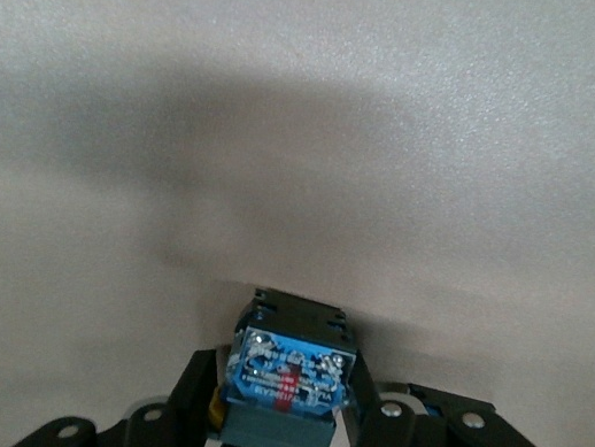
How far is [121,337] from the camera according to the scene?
0.158 meters

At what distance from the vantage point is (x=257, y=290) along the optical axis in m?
0.148

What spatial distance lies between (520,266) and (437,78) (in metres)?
0.067

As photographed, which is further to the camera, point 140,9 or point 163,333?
point 163,333

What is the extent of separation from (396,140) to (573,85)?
0.055 m

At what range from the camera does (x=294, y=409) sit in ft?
0.418

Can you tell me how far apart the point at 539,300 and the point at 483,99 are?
2.74 inches

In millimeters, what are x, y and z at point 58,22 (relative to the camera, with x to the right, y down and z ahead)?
(-72, -60, 132)

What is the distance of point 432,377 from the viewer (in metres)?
0.156

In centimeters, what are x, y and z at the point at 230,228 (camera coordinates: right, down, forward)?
(-2.2, 0.1, 14.6)

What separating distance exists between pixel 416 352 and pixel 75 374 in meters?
0.122

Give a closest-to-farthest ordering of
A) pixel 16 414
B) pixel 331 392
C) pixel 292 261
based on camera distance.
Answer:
1. pixel 331 392
2. pixel 292 261
3. pixel 16 414

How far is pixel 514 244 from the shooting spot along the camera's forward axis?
0.465 feet

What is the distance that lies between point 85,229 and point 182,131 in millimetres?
47

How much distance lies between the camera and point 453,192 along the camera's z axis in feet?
0.454

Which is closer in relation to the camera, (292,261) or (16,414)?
(292,261)

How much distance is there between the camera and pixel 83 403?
0.166m

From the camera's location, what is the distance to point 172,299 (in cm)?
15.3

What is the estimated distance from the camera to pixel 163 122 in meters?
0.138

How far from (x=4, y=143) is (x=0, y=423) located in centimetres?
10.6

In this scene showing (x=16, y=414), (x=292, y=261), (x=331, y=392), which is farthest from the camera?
(x=16, y=414)

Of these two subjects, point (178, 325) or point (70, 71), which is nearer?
point (70, 71)

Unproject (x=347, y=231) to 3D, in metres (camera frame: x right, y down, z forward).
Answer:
(0.016, 0.003, 0.144)
